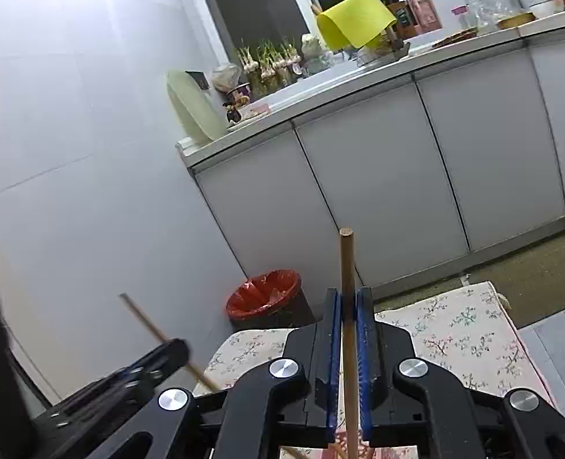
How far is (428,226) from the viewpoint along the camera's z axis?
3.592 feet

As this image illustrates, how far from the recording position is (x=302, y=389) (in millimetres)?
76

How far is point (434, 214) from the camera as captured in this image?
1.074m

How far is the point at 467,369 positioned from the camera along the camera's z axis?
1.476 feet

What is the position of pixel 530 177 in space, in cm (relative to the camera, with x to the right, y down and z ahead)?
(80.0, -16.7, 94.6)

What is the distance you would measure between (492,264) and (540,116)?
554 millimetres

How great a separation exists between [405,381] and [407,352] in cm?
1.4

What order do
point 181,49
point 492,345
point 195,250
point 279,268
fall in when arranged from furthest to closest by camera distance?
point 181,49 > point 279,268 > point 195,250 > point 492,345

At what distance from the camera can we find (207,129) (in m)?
1.252

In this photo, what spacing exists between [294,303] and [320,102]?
0.602 m

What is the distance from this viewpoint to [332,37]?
115.9 centimetres

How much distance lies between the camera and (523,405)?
2.13 inches

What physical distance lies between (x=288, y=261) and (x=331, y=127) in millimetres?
489

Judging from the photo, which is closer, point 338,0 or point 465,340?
point 465,340

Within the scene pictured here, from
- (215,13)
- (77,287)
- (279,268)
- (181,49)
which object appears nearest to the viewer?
(77,287)

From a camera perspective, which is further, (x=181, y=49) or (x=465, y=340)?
(x=181, y=49)

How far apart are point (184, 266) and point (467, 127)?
3.106 feet

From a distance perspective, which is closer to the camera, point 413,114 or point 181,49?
point 413,114

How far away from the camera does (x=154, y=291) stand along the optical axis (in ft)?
2.855

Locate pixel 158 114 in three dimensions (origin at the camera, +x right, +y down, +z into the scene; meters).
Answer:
(-0.432, -0.375, 1.109)

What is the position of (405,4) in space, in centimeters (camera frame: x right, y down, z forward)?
(52.1, -103.5, 131.5)

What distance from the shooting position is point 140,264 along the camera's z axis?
33.90 inches

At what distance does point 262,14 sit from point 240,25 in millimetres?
124
